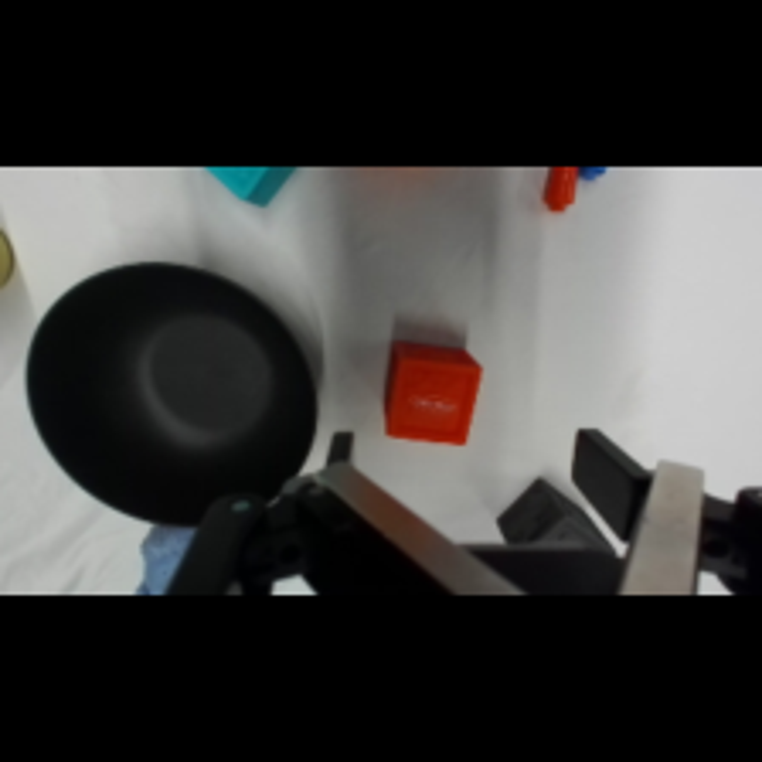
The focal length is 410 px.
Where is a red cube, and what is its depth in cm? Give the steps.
Pixel: (433, 392)
Opposite edges: (387, 389), (475, 400)
Apparent size = √((475 − 387)² + (400 − 389)²) = 89 px
Physical size ≈ 6.0 cm
Distance from the camera = focal length × physical size / apparent size = 410 × 6.0 / 89 = 27.6 cm
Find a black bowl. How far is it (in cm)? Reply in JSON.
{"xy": [164, 392], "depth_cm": 31.4}
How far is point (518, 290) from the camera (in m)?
0.306
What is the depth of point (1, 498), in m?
0.336
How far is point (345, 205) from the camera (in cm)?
28.4
